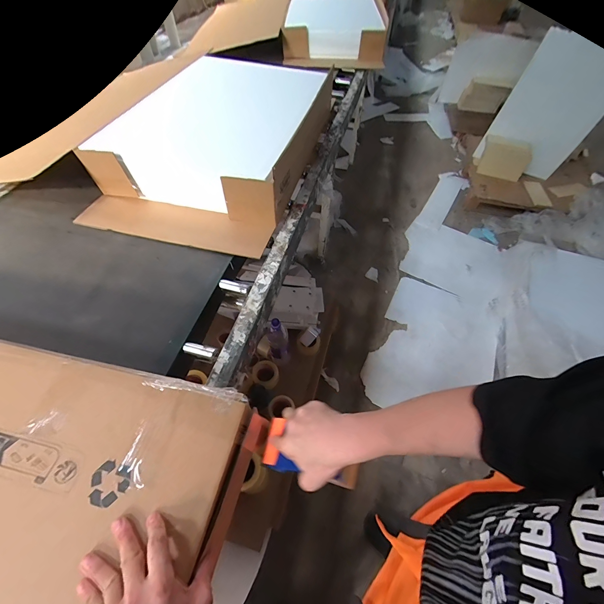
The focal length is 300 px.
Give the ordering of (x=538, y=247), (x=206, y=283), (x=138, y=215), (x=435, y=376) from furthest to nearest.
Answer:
1. (x=538, y=247)
2. (x=435, y=376)
3. (x=138, y=215)
4. (x=206, y=283)

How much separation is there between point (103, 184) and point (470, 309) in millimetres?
1896

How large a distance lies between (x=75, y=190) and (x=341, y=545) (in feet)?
5.007

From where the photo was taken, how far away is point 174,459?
403 mm

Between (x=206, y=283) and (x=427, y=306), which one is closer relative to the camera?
(x=206, y=283)

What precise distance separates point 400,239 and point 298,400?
1.410 meters

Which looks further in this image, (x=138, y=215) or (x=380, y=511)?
(x=380, y=511)

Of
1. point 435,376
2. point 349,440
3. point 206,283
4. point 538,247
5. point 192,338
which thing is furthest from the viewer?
point 538,247

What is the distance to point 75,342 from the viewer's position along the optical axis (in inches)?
26.23

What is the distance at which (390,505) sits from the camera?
123.5 cm

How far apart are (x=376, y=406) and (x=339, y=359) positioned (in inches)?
11.14

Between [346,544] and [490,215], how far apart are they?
234.9cm

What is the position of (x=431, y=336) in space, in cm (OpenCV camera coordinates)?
(65.0, 17.2, 150.8)

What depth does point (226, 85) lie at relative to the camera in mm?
1235

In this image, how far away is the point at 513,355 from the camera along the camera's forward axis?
55.63 inches

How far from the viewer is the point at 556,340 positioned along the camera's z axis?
3.932 ft

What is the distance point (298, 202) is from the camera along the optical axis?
103.9 cm

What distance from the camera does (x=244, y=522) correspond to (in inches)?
40.78

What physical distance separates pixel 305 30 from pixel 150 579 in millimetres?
2313

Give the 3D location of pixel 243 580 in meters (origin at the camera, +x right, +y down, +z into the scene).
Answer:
(-0.191, 0.908, 0.981)

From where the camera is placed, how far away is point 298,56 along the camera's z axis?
184.6cm

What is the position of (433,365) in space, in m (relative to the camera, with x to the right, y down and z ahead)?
(0.636, 0.308, 1.459)

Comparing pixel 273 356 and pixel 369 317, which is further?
pixel 369 317
